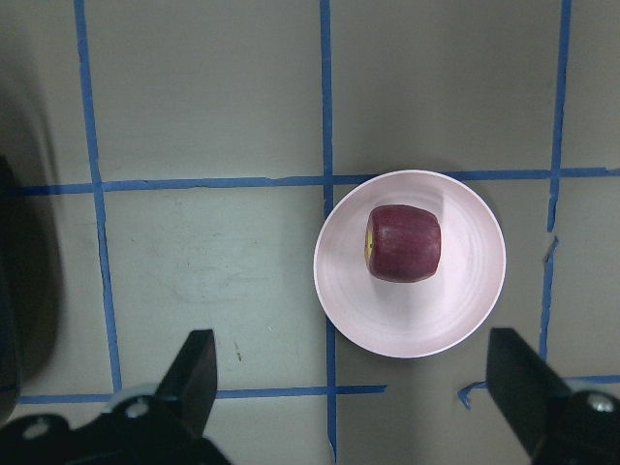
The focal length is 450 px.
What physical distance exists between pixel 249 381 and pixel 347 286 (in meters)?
0.155

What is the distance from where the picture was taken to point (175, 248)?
1.574ft

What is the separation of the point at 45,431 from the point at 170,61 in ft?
1.388

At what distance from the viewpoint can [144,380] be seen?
0.504 metres

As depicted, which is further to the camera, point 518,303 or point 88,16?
point 518,303

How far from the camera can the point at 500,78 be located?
46.0 cm

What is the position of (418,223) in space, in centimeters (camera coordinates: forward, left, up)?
(41.0, -9.0, 0.7)

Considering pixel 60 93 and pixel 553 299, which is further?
pixel 553 299

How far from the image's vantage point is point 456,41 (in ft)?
1.484

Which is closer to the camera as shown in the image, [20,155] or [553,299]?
[20,155]

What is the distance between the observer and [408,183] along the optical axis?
459mm

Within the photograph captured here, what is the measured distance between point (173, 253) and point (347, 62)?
0.266 meters

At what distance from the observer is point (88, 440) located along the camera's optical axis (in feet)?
0.322

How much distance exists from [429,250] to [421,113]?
0.148m

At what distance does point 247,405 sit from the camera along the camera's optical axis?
51.2 cm

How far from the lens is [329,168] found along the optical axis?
0.470 metres

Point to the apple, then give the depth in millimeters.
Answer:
[403,244], 405 millimeters

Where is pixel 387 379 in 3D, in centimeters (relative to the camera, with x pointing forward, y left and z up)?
(51.1, -7.8, -16.7)
